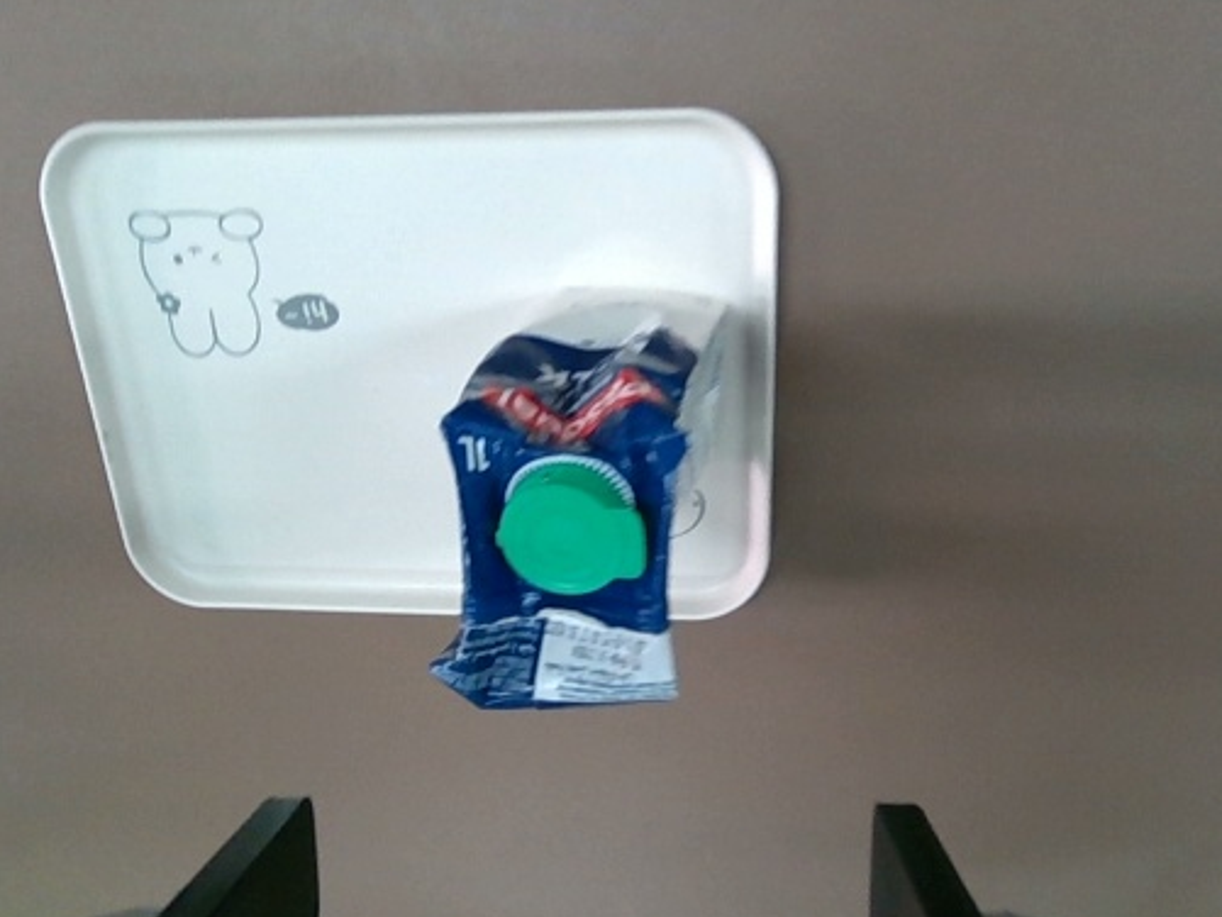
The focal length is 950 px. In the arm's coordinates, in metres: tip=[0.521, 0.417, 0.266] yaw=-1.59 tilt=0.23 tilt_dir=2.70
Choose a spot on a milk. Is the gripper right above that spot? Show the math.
Milk: pixel (576, 532)
Going straight down, the gripper lands at: (661, 570)
Error right in the picture: about -0.022 m
Error up in the picture: about 0.015 m
Picture right, in the arm's axes = (cos(yaw), sin(yaw)) = (cos(-1.59), sin(-1.59)) = (-0.019, -1.000)
Picture up, in the arm's axes = (-sin(yaw), cos(yaw)) = (1.000, -0.019)
Move = error right * picture right + error up * picture up = -0.022 * (-0.019, -1.000) + 0.015 * (1.000, -0.019) = (0.015, 0.022) m
Goal = tip + move = (0.521, 0.417) + (0.015, 0.022) = (0.536, 0.439) m
Distance to move = sqrt(0.015^2 + 0.022^2) = 0.027 m
Lined up (within 0.02 m)? 0.027 >= 0.02, so no
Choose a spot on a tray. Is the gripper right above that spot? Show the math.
Tray: pixel (369, 432)
Going straight down, the gripper lands at: (661, 570)
Error right in the picture: about -0.150 m
Error up in the picture: about -0.007 m (measured parallel to the ground, though from here the point appears above the landing spot)
Picture right, in the arm's axes = (cos(yaw), sin(yaw)) = (cos(-1.59), sin(-1.59)) = (-0.019, -1.000)
Picture up, in the arm's axes = (-sin(yaw), cos(yaw)) = (1.000, -0.019)
Move = error right * picture right + error up * picture up = -0.150 * (-0.019, -1.000) + (-0.007) * (1.000, -0.019) = (-0.004, 0.150) m
Goal = tip + move = (0.521, 0.417) + (-0.004, 0.150) = (0.517, 0.567) m
Distance to move = sqrt((-0.004)^2 + 0.150^2) = 0.150 m
Lined up (within 0.02 m)? 0.150 >= 0.02, so no
